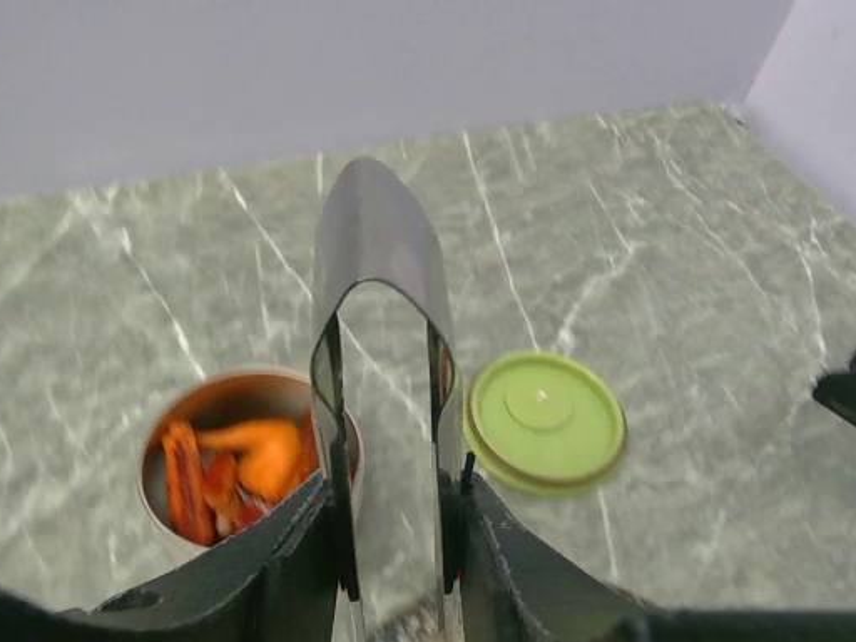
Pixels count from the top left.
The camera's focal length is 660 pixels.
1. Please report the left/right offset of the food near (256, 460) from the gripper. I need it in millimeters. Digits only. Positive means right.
-92
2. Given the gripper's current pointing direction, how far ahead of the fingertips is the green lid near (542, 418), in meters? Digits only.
0.195
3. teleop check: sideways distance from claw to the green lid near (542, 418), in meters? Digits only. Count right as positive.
0.081
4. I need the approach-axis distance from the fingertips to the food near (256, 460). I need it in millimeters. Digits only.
129
